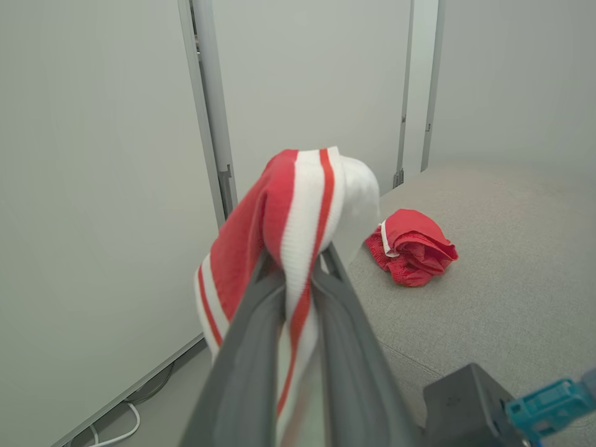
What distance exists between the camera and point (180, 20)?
58.3cm

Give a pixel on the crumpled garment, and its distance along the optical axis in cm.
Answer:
(411, 248), 48.5 cm

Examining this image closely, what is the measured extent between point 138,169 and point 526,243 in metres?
0.782

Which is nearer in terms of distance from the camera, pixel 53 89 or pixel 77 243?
pixel 53 89

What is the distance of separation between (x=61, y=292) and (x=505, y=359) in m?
0.710

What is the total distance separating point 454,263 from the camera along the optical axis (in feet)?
1.772

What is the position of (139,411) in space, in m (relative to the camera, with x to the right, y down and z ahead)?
(-0.373, 0.447, 0.726)

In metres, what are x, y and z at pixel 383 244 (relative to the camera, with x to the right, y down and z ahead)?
(0.152, 0.037, 0.531)

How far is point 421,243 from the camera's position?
0.466 m

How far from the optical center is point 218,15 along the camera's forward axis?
63.5cm

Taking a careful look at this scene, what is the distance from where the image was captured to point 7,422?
0.522 m

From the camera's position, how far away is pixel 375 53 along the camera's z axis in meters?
1.139

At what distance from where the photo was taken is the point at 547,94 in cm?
105.4

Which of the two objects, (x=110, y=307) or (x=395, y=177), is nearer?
(x=110, y=307)

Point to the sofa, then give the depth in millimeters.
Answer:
(518, 261), 533 millimeters

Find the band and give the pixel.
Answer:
(294, 198)

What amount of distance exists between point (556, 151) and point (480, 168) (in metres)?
0.341

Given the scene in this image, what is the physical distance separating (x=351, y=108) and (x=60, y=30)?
881 mm

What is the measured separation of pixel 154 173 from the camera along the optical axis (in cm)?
62.4

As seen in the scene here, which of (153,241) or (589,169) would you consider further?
(589,169)
